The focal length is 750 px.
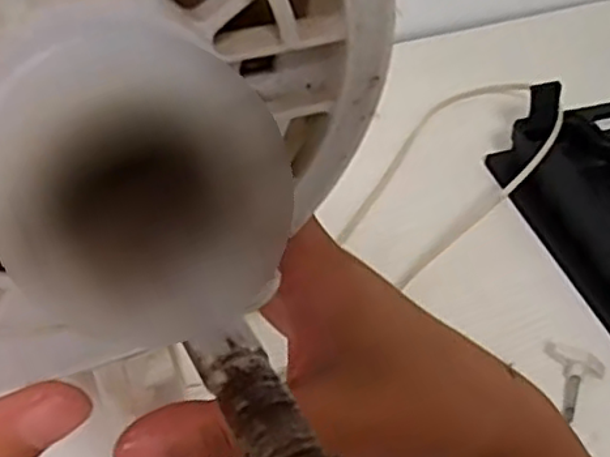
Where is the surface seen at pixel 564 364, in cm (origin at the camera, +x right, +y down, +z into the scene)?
(16.2, 8.5, 45.2)

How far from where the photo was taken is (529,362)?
459 mm

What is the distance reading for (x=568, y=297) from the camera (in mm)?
497

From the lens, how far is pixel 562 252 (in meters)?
0.52

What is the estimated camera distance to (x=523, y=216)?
0.55 metres

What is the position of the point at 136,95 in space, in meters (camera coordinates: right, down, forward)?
(-0.021, -0.016, 0.099)

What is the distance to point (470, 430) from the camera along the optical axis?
21.6 centimetres

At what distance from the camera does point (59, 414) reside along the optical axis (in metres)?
0.15

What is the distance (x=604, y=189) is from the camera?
0.54 m

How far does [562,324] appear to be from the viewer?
47.7cm

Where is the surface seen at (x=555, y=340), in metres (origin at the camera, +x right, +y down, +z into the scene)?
(0.161, 0.072, 0.467)

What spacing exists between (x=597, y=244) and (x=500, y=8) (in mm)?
364

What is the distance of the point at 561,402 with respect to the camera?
1.449 feet
